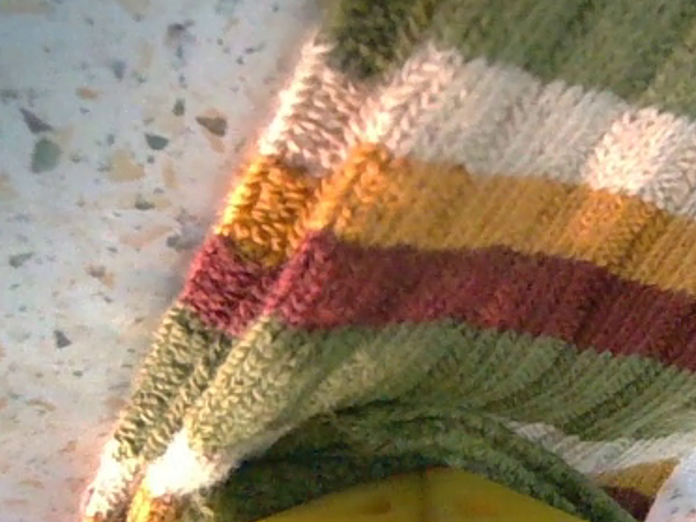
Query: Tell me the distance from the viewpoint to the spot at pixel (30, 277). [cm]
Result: Approximately 6.9 centimeters.
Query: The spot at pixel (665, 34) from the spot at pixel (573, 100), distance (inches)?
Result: Approximately 0.4 inches.
